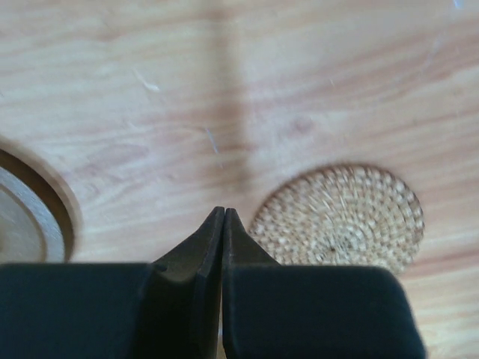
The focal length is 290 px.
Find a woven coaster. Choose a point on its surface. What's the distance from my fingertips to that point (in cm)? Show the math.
Where the fingertips would meet: at (224, 215), depth ≈ 14.9 cm
Woven coaster: at (338, 215), depth ≈ 17.3 cm
Forward = object depth − fingertip depth = 17.3 − 14.9 = 2.4 cm
Right of the fingertips ≈ 6.7 cm
Down from the fingertips ≈ 0.3 cm
Distance = √(forward² + right² + down²) = √(2.4² + 6.7² + 0.3²) = 7.1 cm
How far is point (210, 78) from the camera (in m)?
0.14
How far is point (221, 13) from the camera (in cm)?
12.4
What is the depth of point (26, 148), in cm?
14.6
